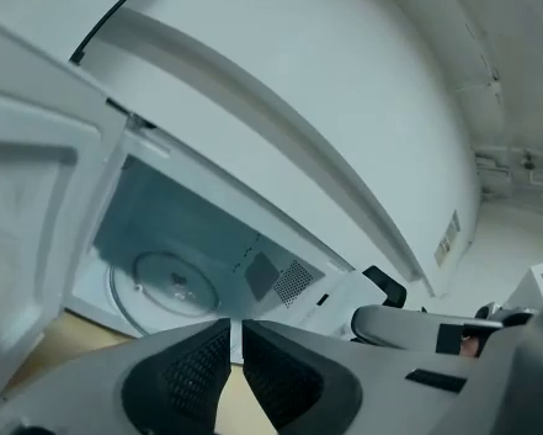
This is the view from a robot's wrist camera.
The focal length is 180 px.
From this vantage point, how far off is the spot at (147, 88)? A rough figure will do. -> about 112 mm
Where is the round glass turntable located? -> Inside the microwave
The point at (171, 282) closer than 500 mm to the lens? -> yes
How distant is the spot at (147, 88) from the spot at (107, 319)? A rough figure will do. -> about 249 mm
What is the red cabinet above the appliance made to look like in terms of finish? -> The cabinet above the appliance is white rather than red, and its finish appears plain.
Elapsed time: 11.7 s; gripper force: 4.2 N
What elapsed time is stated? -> 11.7 s
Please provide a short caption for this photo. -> Gripper facing an open, empty microwave
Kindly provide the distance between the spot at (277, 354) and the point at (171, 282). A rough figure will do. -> about 293 mm
